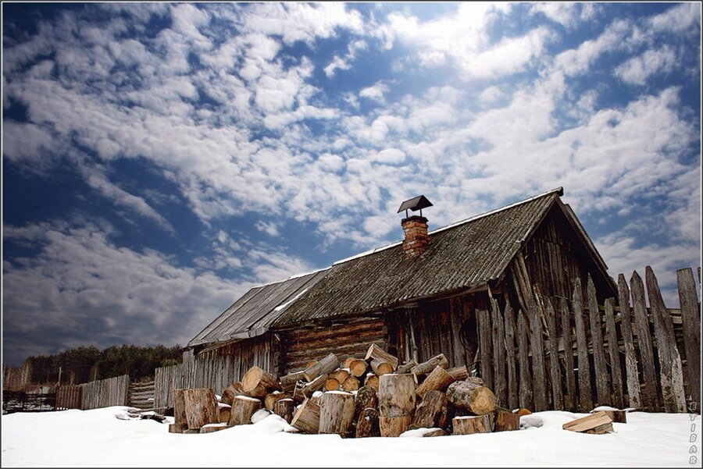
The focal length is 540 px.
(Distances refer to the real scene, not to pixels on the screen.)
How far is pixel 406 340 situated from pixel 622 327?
5.43 meters

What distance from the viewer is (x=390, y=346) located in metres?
12.4

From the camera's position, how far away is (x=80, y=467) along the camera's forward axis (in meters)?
4.21

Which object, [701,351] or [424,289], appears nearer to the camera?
[701,351]

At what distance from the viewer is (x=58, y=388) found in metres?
25.0

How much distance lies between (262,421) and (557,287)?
900 centimetres

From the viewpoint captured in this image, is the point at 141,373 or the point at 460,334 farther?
the point at 141,373

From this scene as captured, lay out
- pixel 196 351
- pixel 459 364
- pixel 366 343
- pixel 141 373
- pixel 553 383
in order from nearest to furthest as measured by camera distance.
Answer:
pixel 553 383
pixel 459 364
pixel 366 343
pixel 196 351
pixel 141 373

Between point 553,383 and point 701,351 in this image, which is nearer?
point 701,351

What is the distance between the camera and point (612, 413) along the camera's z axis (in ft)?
20.7

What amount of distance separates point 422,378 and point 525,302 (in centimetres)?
528

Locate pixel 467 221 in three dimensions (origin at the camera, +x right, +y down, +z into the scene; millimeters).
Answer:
(3305, -378, 15312)

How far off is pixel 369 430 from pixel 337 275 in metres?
10.6

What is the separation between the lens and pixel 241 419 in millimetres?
7641

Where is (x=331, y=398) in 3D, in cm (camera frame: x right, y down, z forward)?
(-24, 201, 659)

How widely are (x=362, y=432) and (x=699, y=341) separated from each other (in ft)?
14.6

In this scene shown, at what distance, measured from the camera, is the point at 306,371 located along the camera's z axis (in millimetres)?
8320

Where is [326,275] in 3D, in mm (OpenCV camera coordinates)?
(-811, 1364, 17703)

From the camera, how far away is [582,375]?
784 centimetres

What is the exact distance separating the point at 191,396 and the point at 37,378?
45235mm

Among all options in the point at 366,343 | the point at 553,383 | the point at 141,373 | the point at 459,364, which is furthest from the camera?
the point at 141,373

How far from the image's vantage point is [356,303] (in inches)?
516

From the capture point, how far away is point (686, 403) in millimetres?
6930
